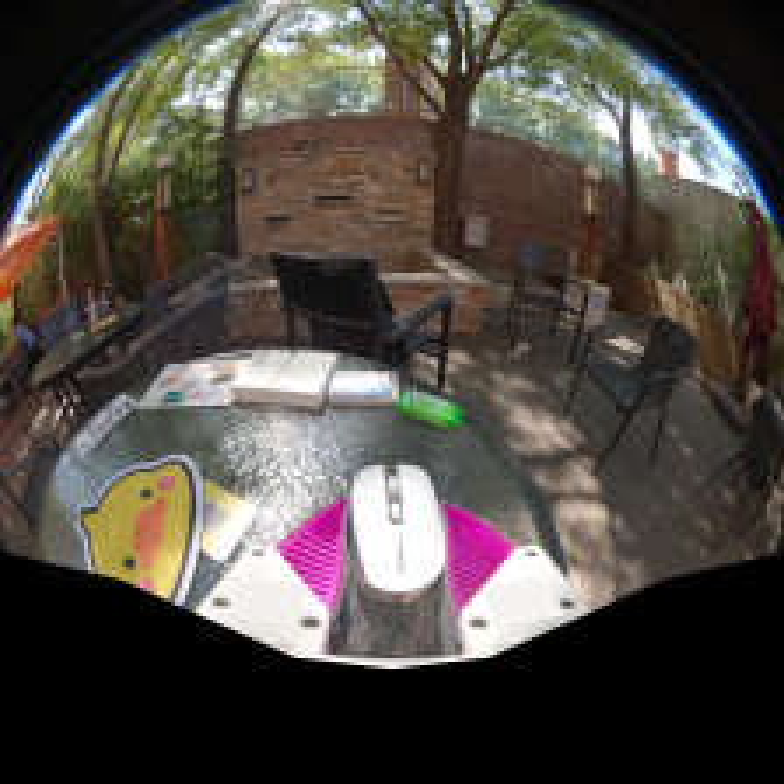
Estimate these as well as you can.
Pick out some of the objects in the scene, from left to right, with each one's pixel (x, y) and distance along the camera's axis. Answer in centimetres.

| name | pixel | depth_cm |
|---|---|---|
| black outdoor chair | [187, 334] | 71.9 |
| black outdoor chair | [211, 271] | 192.2 |
| yellow card | [225, 516] | 27.7 |
| white box | [253, 383] | 44.2 |
| glass patio table | [292, 463] | 35.3 |
| white box | [306, 376] | 46.5 |
| black outdoor chair | [344, 306] | 93.9 |
| green plastic bottle | [428, 407] | 43.1 |
| black outdoor chair | [544, 264] | 231.3 |

